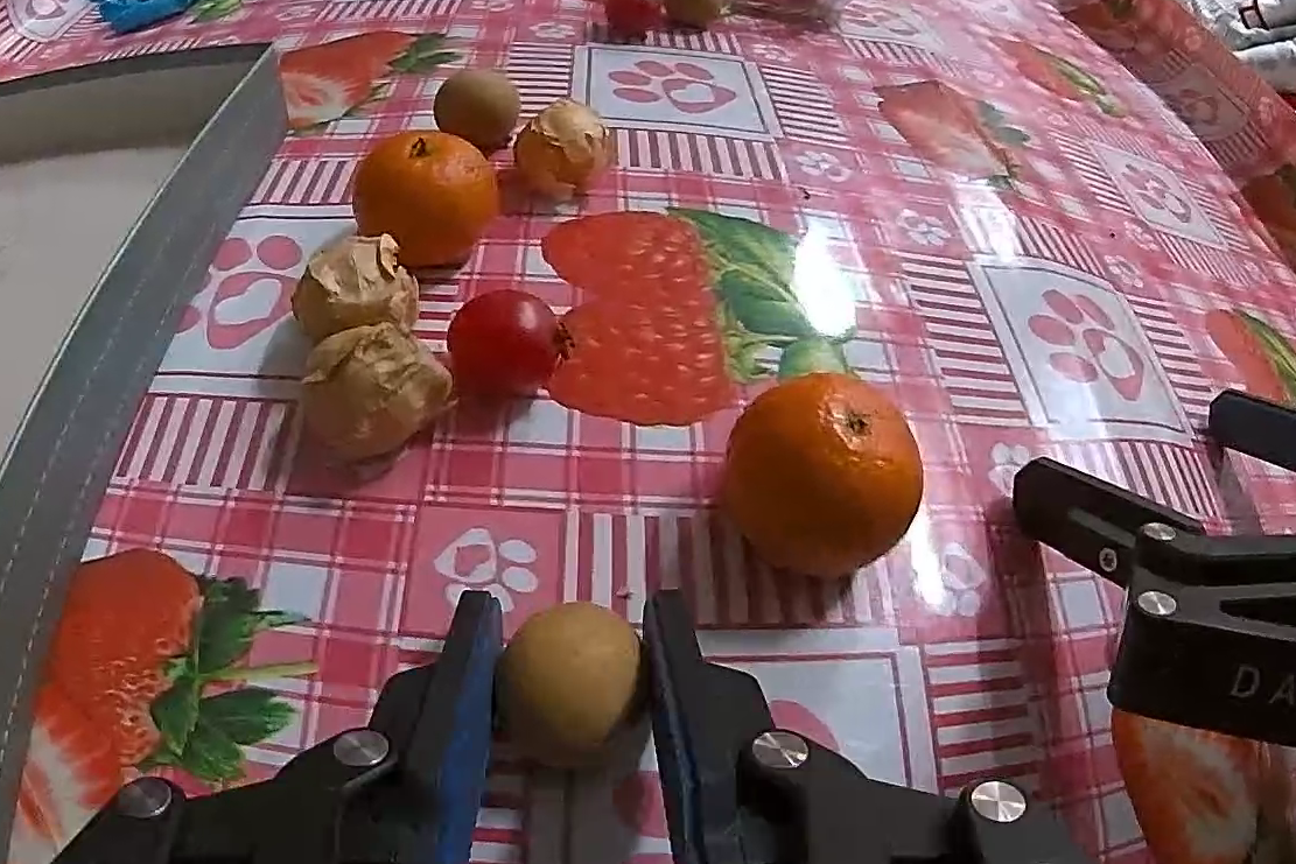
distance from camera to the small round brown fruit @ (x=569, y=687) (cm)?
I'd say 10.0 centimeters.
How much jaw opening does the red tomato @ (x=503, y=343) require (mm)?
Close to 25 millimeters.
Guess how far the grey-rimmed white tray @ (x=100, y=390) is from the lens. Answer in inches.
Roughly 5.3 inches.
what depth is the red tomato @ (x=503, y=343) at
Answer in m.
I'd estimate 0.148 meters.
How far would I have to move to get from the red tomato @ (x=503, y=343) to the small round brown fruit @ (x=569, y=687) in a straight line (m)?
My estimate is 0.075 meters.
